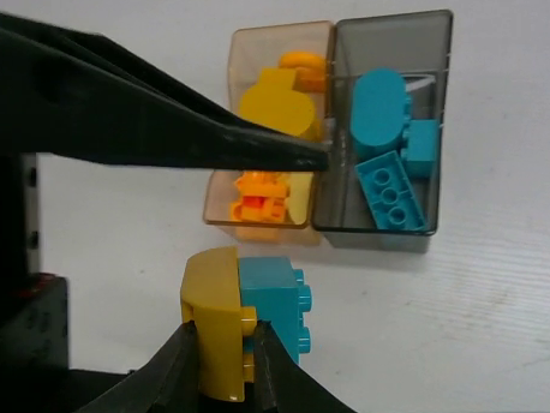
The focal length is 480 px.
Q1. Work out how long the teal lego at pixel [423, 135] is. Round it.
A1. About 0.04 meters, I think.

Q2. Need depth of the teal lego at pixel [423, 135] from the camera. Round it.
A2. 0.34 meters or so.

